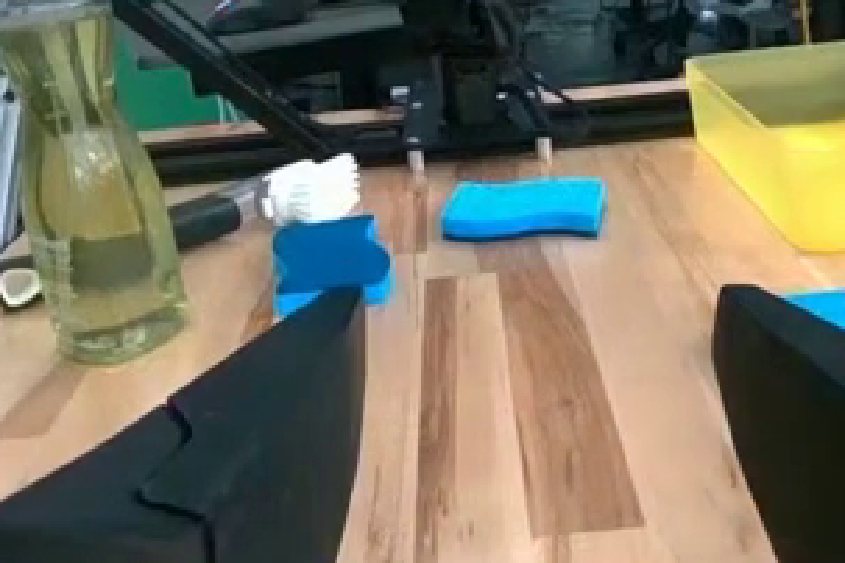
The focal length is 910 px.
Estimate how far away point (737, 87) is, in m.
0.748
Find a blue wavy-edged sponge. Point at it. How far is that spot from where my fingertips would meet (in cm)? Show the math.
Where the fingertips would meet: at (555, 323), depth ~ 10.9 cm
Blue wavy-edged sponge: at (330, 257), depth ~ 56.9 cm
Forward = object depth - fingertip depth = 56.9 - 10.9 = 46.0 cm
Right of the fingertips ~ -9.7 cm
Down from the fingertips ~ 3.7 cm
Distance = sqrt(forward**2 + right**2 + down**2) = sqrt(46.0**2 + (-9.7)**2 + 3.7**2) = 47.2 cm
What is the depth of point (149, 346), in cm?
50.5
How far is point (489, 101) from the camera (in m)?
0.764
